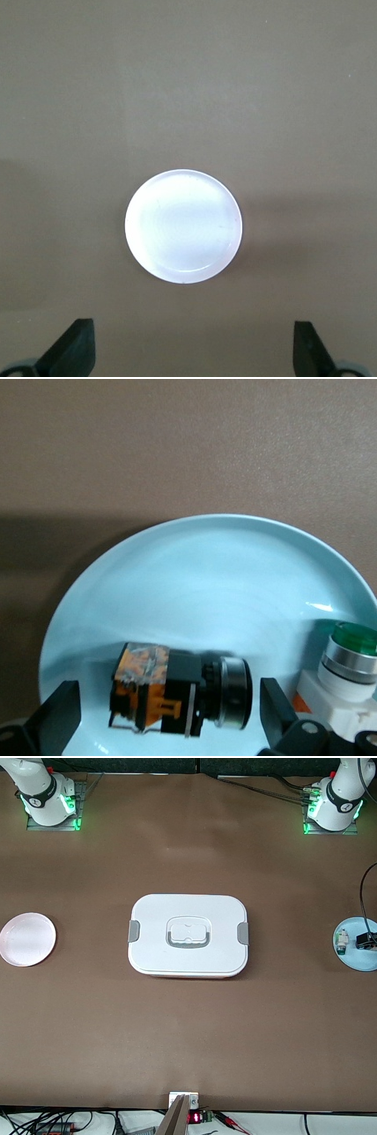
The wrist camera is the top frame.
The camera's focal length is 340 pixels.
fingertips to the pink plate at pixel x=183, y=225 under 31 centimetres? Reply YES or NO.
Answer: NO
